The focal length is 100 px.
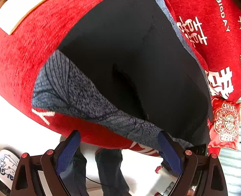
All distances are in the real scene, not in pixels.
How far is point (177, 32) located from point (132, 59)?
25.1 centimetres

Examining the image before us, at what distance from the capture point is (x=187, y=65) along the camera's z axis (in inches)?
10.23

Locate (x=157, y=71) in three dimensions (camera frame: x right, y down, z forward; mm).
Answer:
(76, -54, 192)

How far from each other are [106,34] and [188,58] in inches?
11.53

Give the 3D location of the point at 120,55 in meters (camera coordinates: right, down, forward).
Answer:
(0.000, -0.064, 0.145)

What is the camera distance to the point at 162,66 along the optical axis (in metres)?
0.199

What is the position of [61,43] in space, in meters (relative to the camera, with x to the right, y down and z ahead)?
(-0.067, -0.063, 0.091)

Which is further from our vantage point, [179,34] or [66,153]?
[179,34]

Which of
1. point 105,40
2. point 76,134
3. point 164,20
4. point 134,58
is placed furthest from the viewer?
point 164,20

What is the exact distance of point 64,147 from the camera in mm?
70

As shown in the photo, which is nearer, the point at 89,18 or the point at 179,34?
the point at 89,18

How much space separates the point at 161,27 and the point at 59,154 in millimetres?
318

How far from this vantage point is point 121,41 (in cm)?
14.4

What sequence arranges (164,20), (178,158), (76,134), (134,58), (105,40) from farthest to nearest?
1. (164,20)
2. (134,58)
3. (105,40)
4. (76,134)
5. (178,158)

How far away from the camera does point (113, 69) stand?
0.141 metres

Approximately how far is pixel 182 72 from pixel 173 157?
0.246m

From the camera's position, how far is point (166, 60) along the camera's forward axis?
0.207m

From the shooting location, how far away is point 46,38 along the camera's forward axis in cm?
7.7

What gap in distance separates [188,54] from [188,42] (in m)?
0.144

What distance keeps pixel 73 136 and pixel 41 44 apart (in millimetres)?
108

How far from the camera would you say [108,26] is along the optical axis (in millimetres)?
129

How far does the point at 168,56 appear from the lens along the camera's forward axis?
21.2cm

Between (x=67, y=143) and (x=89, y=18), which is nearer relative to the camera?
(x=67, y=143)
